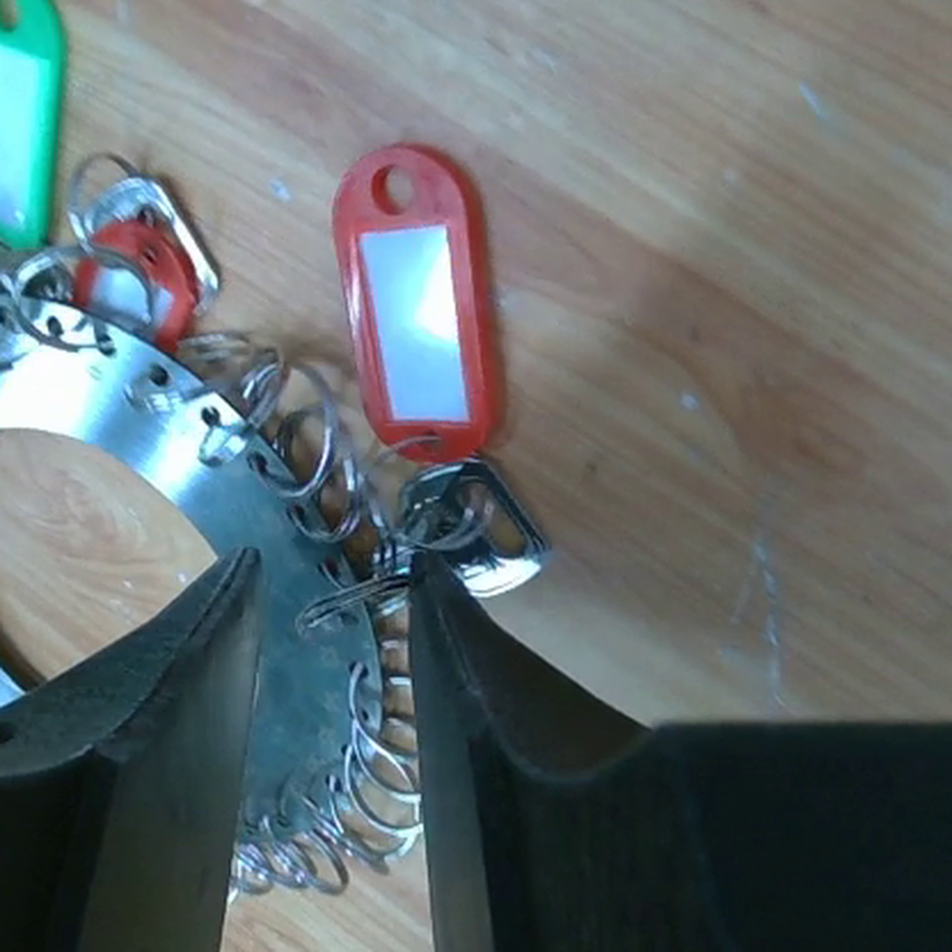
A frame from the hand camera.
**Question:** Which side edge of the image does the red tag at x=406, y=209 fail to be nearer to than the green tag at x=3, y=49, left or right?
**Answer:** Left.

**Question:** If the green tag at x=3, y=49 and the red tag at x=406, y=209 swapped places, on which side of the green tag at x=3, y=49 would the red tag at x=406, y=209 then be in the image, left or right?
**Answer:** Left.

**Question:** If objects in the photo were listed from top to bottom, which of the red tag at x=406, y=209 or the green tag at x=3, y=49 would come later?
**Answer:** The red tag.

